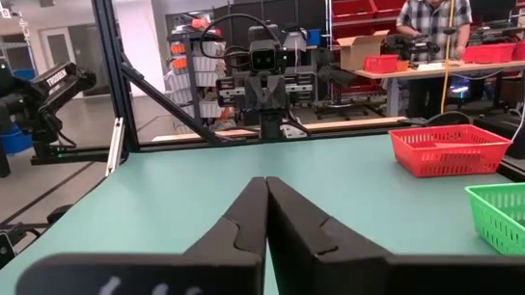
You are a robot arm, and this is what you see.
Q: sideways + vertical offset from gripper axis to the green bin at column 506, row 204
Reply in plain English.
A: 0.302 meters right and 0.143 meters down to line up with the green bin.
